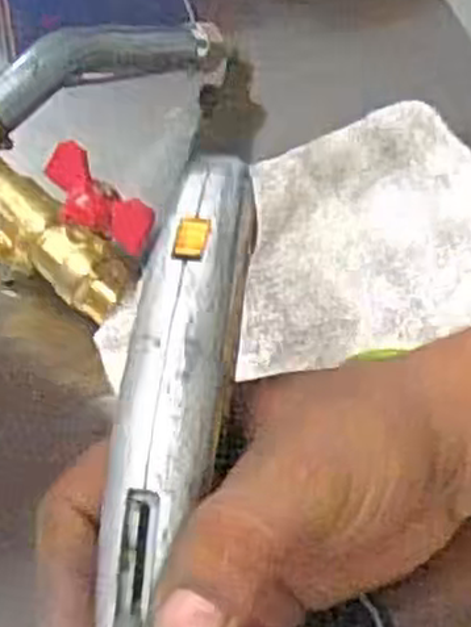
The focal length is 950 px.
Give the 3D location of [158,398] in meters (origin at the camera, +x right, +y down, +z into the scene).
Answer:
(-0.018, 0.020, 0.224)

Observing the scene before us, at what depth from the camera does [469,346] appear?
0.928ft

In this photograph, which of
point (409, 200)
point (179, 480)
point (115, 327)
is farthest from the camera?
point (409, 200)

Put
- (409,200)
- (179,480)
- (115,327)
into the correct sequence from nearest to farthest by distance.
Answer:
(179,480)
(115,327)
(409,200)

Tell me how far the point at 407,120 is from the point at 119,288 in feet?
0.499

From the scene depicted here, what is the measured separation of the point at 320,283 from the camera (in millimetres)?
360

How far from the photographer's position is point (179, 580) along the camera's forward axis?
0.694ft

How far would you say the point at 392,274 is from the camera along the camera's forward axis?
362mm

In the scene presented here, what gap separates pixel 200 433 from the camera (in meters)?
0.226

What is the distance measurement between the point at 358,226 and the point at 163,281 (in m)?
0.151

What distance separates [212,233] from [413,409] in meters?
0.076

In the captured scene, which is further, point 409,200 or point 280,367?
point 409,200

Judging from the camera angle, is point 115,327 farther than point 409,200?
No

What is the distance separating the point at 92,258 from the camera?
0.341 m

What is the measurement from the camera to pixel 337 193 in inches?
14.85

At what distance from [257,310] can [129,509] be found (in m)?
0.142

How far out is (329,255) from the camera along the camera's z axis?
0.363 meters

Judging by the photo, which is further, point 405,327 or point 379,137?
point 379,137

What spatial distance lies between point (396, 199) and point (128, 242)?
0.380 ft

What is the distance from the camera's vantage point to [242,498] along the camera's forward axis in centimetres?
22.1

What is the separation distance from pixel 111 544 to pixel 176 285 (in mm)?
65

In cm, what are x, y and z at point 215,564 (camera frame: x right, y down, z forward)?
(-0.4, 5.5, 20.8)

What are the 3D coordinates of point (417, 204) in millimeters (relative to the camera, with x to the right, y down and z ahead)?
(72, -43, 385)
